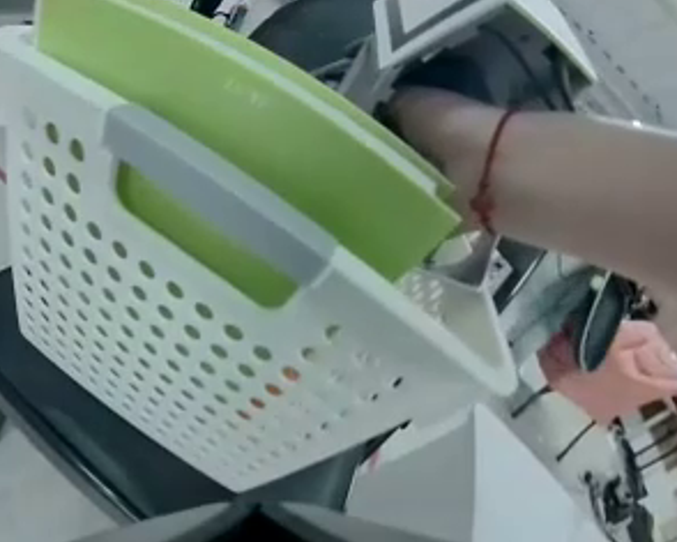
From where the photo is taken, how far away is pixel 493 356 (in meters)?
0.138

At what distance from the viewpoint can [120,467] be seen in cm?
17.8

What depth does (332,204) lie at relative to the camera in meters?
0.106

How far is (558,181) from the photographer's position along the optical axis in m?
0.134

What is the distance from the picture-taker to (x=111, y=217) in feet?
0.376

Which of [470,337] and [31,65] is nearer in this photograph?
[31,65]

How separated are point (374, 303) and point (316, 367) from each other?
47 millimetres

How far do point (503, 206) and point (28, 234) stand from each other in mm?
221

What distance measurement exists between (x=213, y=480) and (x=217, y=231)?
0.662ft

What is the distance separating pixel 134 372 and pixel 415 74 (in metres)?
0.215

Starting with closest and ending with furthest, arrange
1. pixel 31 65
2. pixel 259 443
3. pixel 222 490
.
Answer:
pixel 31 65 < pixel 259 443 < pixel 222 490

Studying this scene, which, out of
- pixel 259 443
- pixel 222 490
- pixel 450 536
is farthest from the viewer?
pixel 450 536

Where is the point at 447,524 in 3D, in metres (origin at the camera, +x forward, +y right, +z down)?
(0.364, 0.151, 0.300)

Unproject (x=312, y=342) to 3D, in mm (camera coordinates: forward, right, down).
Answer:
(126, -9, 26)

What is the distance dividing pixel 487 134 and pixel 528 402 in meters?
1.950

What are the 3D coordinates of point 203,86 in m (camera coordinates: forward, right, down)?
(0.093, -0.036, -0.055)

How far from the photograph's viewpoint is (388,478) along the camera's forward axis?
56.0 cm

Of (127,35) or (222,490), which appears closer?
(127,35)

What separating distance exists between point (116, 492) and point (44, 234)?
0.172 m

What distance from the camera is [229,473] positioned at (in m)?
0.201

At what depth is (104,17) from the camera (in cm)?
8.2

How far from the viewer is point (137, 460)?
0.188m

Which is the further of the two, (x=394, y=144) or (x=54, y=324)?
(x=54, y=324)
